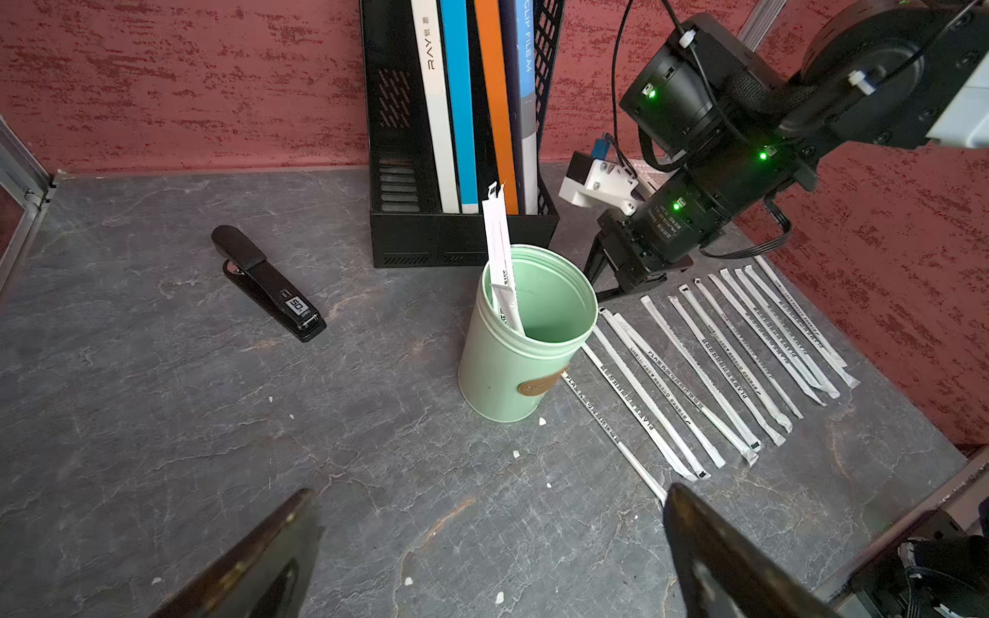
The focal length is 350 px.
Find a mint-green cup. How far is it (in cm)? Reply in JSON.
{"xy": [506, 359], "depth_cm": 29.6}
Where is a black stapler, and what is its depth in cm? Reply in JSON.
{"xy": [249, 269], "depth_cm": 37.9}
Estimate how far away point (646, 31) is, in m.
0.62
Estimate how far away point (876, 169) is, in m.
0.59
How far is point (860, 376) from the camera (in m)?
0.56
